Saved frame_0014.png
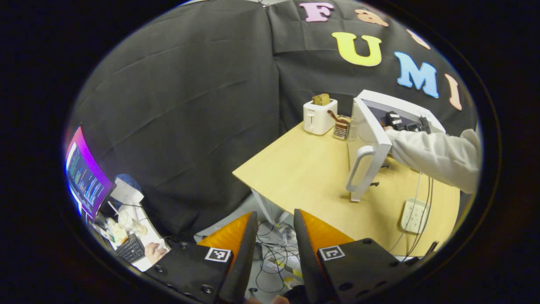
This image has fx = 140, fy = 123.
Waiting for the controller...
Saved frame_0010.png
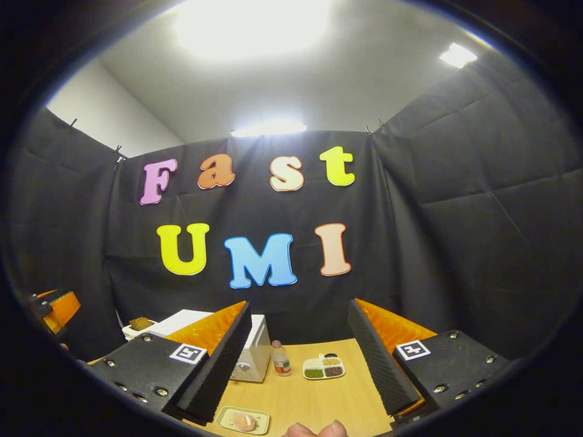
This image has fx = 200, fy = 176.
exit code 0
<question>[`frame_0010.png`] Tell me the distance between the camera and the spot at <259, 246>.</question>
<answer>Roughly 101.2 cm from the viewpoint.</answer>
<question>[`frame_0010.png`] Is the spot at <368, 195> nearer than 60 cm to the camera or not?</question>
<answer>no</answer>
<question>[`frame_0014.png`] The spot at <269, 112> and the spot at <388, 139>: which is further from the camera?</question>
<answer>The farther one is the spot at <269, 112>.</answer>
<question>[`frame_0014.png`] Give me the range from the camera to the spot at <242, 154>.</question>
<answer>About 98.2 cm.</answer>
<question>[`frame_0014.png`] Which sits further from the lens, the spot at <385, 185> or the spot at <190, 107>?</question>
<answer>The farther one is the spot at <190, 107>.</answer>
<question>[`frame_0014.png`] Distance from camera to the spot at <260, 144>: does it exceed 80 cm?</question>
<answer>yes</answer>
